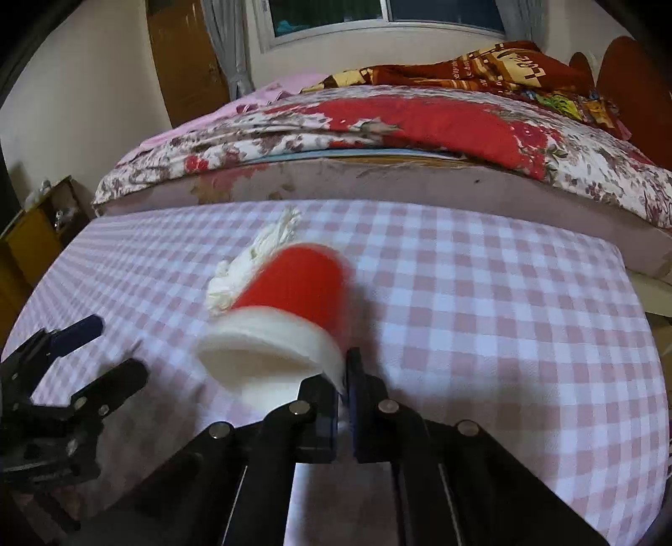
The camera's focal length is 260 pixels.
the checked cloth seen at (504, 315) distance from viewpoint ... 14.0 cm
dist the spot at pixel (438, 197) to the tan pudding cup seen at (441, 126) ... not visible
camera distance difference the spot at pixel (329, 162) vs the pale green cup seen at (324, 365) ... no pale green cup visible
